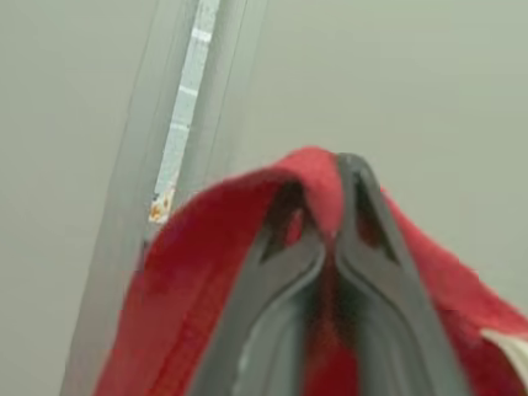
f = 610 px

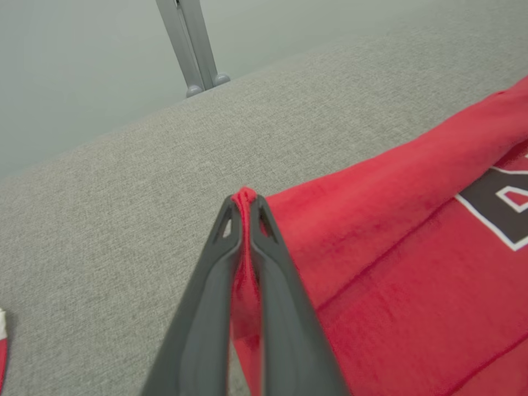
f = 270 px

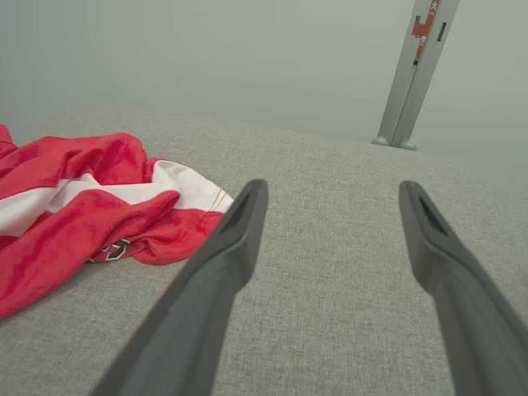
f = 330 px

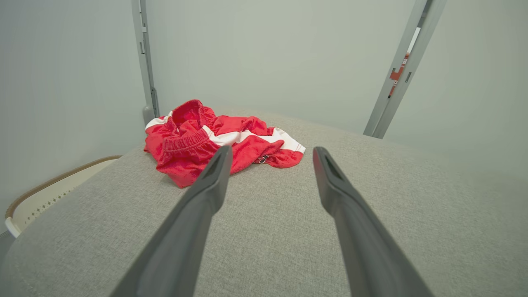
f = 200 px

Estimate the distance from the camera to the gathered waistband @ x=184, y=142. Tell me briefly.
25.6 cm.
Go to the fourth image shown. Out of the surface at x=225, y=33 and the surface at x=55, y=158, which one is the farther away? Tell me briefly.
Looks like the surface at x=225, y=33.
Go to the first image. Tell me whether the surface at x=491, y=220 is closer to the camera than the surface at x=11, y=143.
no
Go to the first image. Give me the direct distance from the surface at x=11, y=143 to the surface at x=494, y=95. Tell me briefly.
Somewhere around 44.9 cm.
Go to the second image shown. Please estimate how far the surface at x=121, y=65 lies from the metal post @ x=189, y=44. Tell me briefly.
The distance is about 14.3 cm.
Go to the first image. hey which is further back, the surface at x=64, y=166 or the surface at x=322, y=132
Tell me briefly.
The surface at x=322, y=132 is deeper.
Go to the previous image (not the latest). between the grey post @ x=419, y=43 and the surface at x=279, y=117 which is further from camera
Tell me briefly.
The surface at x=279, y=117 is farther.
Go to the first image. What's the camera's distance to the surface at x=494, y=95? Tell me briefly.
It's roughly 59.5 cm from the lens.
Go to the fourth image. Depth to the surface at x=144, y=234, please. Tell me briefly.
Maybe 21.1 cm.
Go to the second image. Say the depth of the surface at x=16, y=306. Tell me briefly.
14.3 cm, roughly.
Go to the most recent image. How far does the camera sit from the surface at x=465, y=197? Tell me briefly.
The depth is 31.0 cm.
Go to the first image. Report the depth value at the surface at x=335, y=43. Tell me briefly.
The camera is 51.8 cm from the surface at x=335, y=43.
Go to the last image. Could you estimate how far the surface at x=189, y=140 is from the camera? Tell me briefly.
Depth: 26.0 cm.
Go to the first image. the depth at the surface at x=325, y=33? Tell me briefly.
It's about 51.6 cm away.
